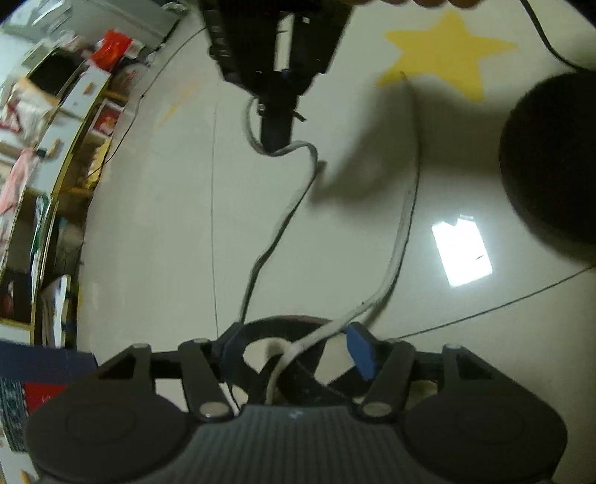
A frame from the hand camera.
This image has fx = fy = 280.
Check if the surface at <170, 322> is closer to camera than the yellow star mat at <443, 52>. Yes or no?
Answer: No.
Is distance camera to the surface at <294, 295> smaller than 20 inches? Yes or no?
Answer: Yes.
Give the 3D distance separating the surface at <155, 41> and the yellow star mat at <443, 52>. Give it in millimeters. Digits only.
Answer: 2142
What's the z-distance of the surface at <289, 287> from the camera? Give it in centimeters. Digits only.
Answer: 26.9
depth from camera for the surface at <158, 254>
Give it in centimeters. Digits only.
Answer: 44.7
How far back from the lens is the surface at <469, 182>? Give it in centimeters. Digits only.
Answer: 18.7
